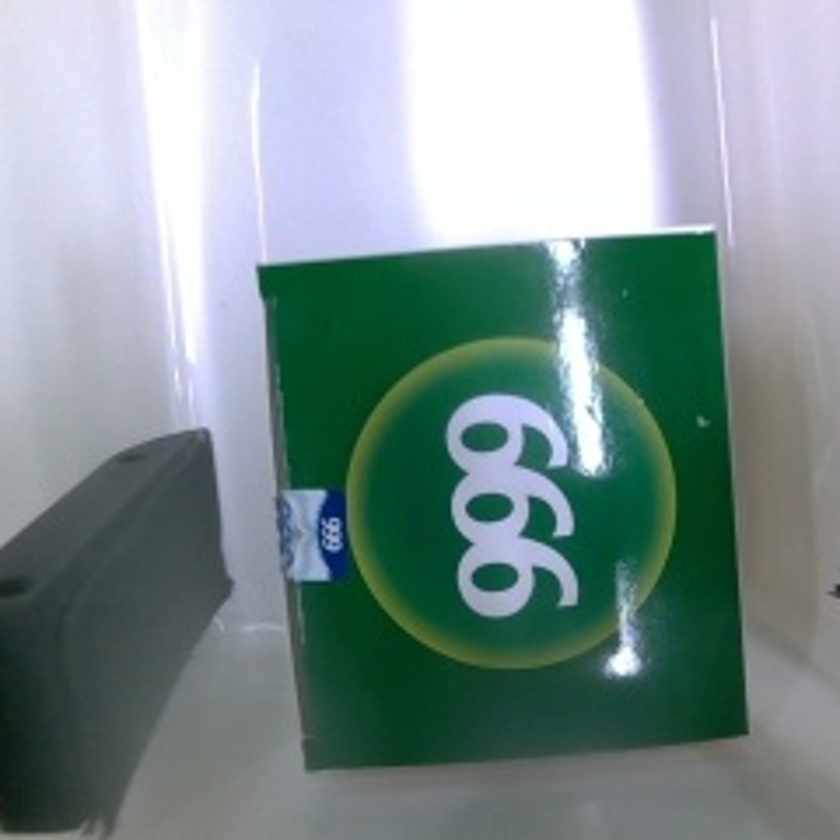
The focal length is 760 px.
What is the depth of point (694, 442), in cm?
12.4
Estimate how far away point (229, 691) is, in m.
0.21
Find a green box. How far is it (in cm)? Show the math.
Location: (509, 516)
Edge pixels: (486, 249), (528, 755)
Size in pixels = √((528 - 486)² + (755 - 249)²) = 508 px
Actual size ≈ 8.4 cm
Depth = focal length × actual size / size in pixels = 760 × 8.4 / 508 = 12.6 cm
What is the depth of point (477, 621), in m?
0.13
